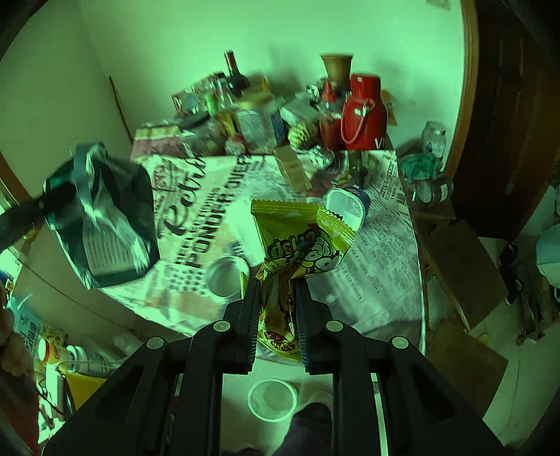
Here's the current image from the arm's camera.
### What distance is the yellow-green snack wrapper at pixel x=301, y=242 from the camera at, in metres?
Estimated at 0.117 meters.

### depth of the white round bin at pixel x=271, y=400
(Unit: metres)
It's 0.701 meters away.

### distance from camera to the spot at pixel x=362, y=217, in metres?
0.319 meters or so.

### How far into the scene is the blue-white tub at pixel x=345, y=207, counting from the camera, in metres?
It's 0.342 meters away.

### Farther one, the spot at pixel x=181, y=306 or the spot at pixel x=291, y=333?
It would be the spot at pixel x=181, y=306.

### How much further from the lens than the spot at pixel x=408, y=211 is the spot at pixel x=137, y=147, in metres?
Just about 0.264 meters.

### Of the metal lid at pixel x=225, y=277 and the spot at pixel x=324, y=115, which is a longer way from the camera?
I'd go with the spot at pixel x=324, y=115.

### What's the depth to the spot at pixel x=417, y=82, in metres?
I'd say 0.486 meters.

